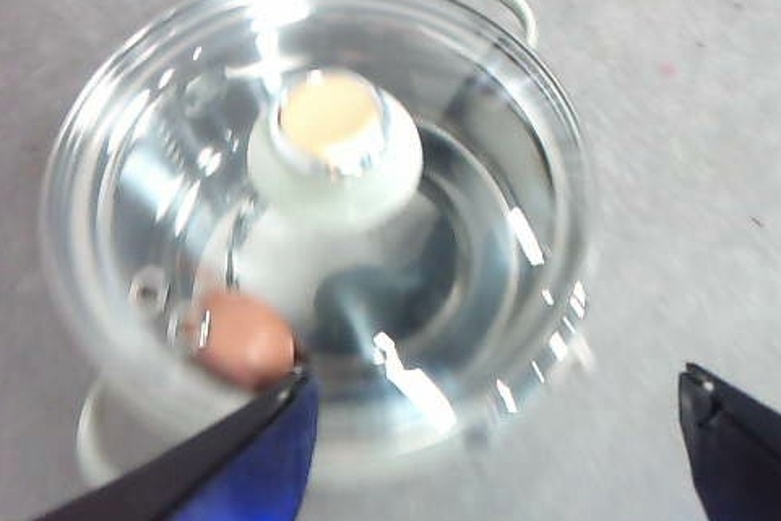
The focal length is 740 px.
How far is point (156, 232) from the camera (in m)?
0.358
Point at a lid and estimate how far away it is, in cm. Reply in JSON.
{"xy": [409, 226], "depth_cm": 45.7}
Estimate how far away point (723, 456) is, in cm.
11.2
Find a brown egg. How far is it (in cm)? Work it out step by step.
Position in the image: (244, 340)
Endpoints: (195, 323), (294, 358)
Size in pixels = sqrt((294 - 195)^2 + (358 - 323)^2) = 105 px
Real size ≈ 5.1 cm
Distance = focal length * real size / size in pixels = 740 * 5.1 / 105 = 35.9 cm
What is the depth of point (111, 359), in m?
0.293
